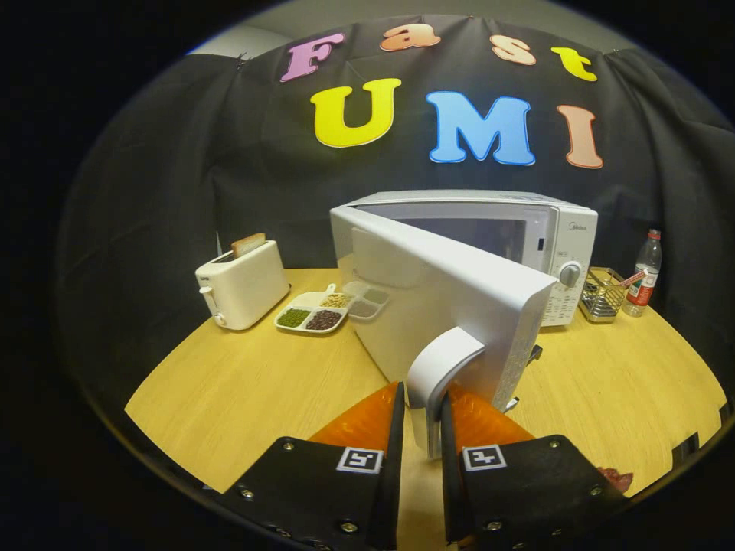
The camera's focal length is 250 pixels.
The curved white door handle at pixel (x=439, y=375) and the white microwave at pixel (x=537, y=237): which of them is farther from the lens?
The white microwave is farther.

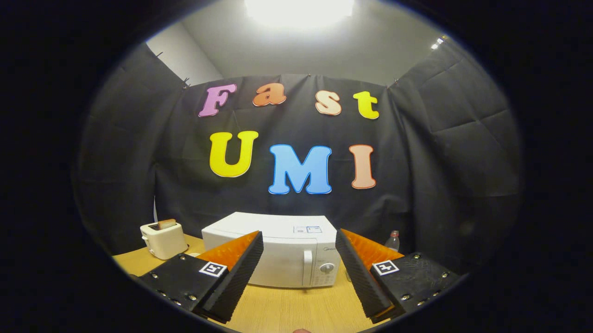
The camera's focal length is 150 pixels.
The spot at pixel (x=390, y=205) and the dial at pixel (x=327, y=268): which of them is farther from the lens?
The spot at pixel (x=390, y=205) is farther.

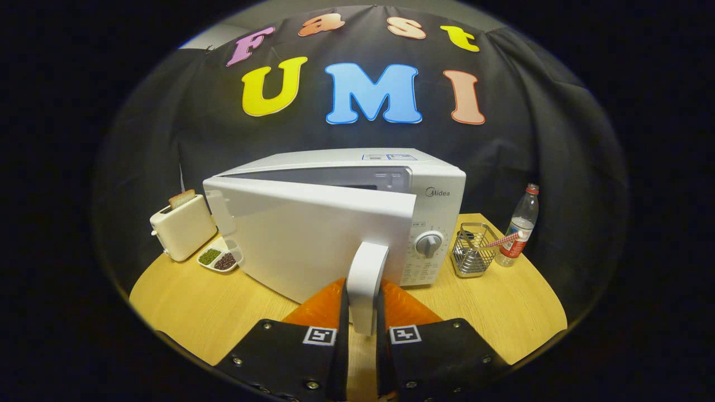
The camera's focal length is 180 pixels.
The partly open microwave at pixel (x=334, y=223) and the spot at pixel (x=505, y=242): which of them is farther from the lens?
The spot at pixel (x=505, y=242) is farther.

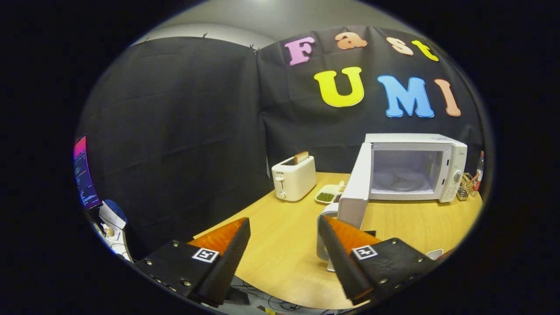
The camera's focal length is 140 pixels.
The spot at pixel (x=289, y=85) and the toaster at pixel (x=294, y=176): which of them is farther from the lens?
The spot at pixel (x=289, y=85) is farther.

